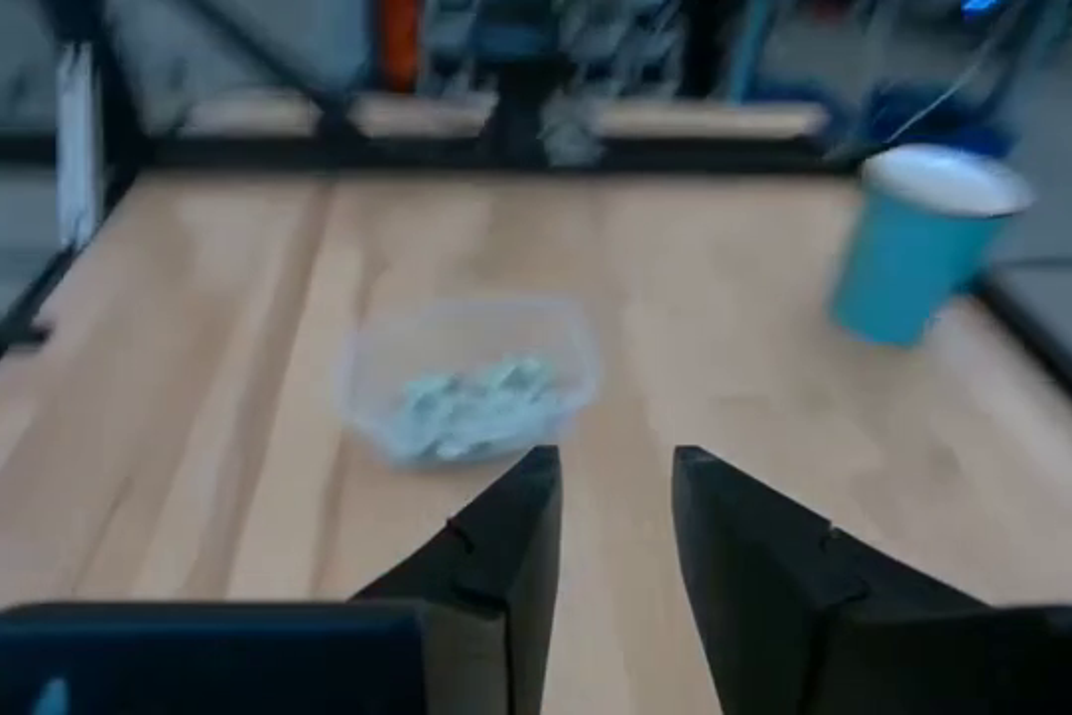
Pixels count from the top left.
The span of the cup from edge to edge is 0.089m.
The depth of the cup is 0.401m.
